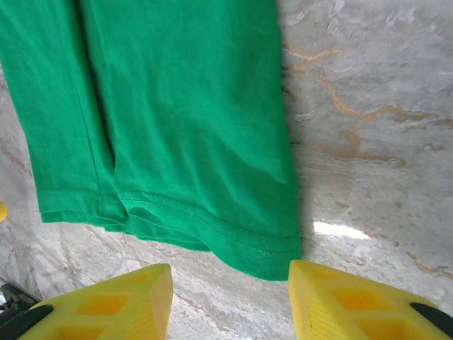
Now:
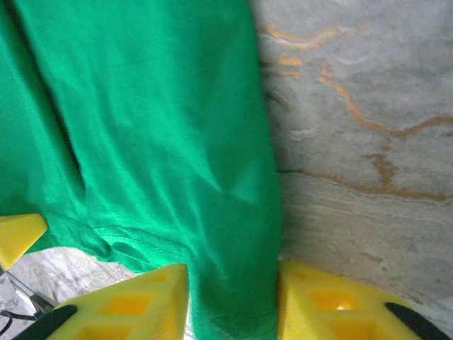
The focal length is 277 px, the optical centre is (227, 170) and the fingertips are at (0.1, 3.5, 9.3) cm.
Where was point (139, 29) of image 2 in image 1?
[197, 34]
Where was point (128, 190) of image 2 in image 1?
[157, 159]
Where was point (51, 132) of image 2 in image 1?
[92, 108]
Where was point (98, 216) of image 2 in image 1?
[125, 181]
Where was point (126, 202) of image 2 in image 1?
[153, 169]
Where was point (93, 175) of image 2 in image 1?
[127, 145]
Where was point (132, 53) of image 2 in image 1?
[185, 50]
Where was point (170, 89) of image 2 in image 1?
[218, 75]
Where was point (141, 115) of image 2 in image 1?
[183, 97]
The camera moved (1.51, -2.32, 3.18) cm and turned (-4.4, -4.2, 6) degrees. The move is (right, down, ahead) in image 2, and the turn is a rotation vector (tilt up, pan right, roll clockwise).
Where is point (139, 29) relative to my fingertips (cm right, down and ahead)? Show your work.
Match in image 1: (197, 34)
Lens distortion: small
Without the rotation = (197, 34) rotated by (4.4, 4.2, -6) degrees = (201, 11)
Shift in x = 201 - 139 = 62 px
Pixels from centre = 201 - 227 = -26 px
Depth = (focal length * move right - pixels from centre * move ahead) / shift = (277 * 1.51 - (-26) * 3.18) / 62 = (418.27 - (-82.68)) / 62 = 500.95 / 62 = 8.1 cm
Right of the camera = (x - centre x) * depth / focal length = (139 - 227) * 8.1 / 277 = -2.6 cm
Down from the camera = (y - centre y) * depth / focal length = (29 - 170) * 8.1 / 277 = -4.1 cm
Offset = (right, down, depth) - fingertips = (-2.6, -4.1, 8.1) - (0.1, 3.5, 9.3) = (-2.7, -7.6, -1.2) cm
If I closed now, would that point be between the fingertips? no
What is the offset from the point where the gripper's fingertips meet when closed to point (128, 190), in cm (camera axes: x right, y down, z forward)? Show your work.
Match in image 1: (157, 159)
Lens distortion: small
Without the rotation = (157, 159) rotated by (4.4, 4.2, -6) degrees = (176, 144)
Shift in x = 176 - 128 = 48 px
Pixels from centre = 176 - 227 = -51 px
Depth = (focal length * move right - pixels from centre * move ahead) / shift = (277 * 1.51 - (-51) * 3.18) / 48 = (418.27 - (-162.18)) / 48 = 580.45 / 48 = 12.1 cm
Right of the camera = (x - centre x) * depth / focal length = (128 - 227) * 12.1 / 277 = -4.3 cm
Down from the camera = (y - centre y) * depth / focal length = (190 - 170) * 12.1 / 277 = 0.9 cm
Offset = (right, down, depth) - fingertips = (-4.3, 0.9, 12.1) - (0.1, 3.5, 9.3) = (-4.4, -2.6, 2.8) cm
If I closed now, would that point be between the fingertips? no
